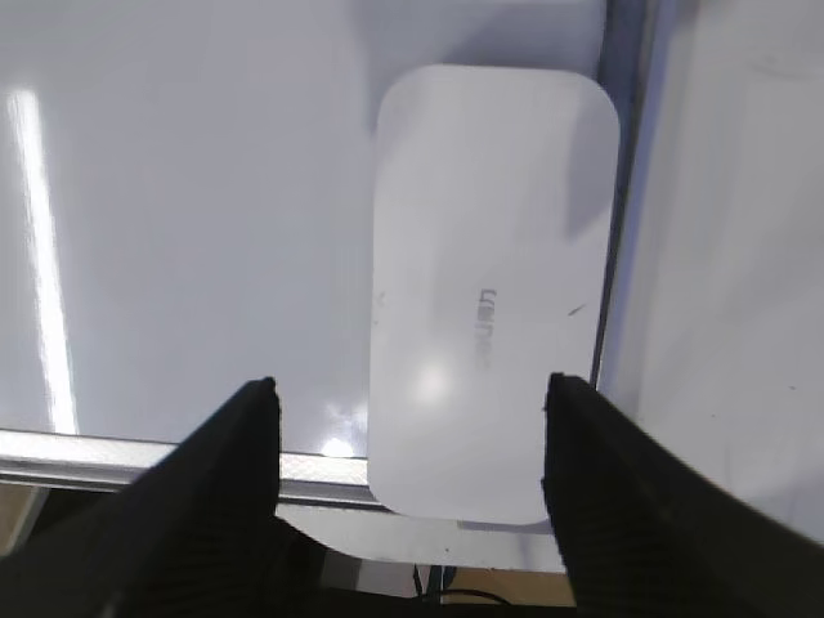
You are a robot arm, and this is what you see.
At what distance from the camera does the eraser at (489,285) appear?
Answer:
Close to 16.8 cm.
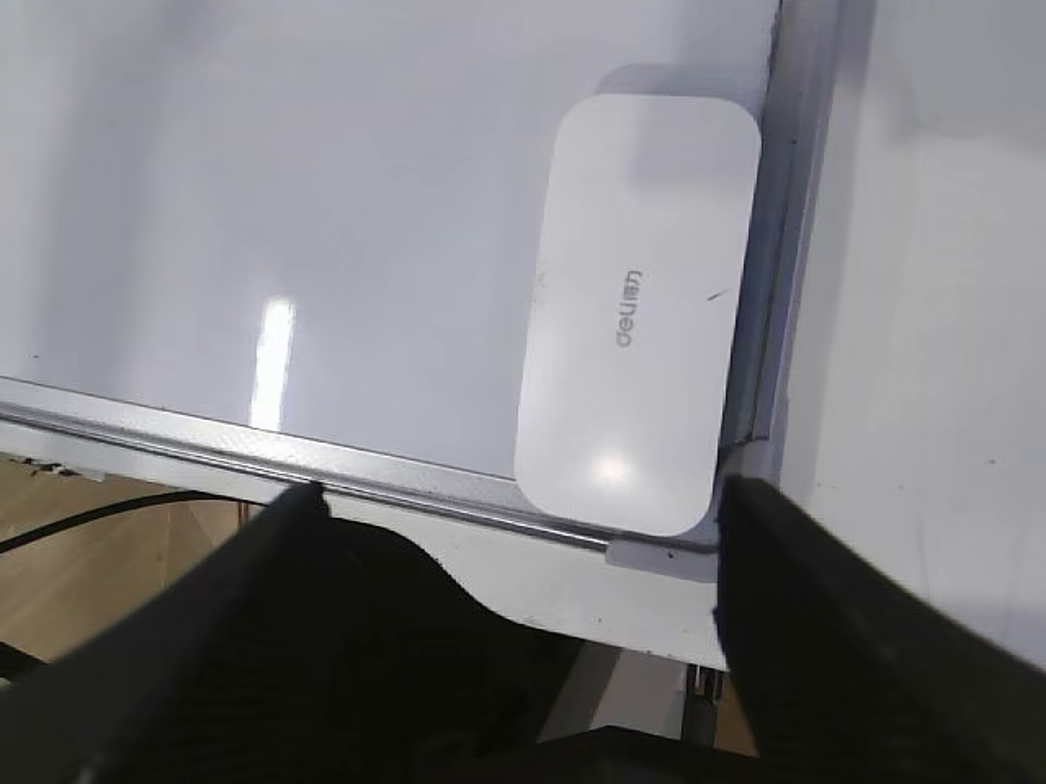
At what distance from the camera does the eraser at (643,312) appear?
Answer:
Close to 23.5 cm.
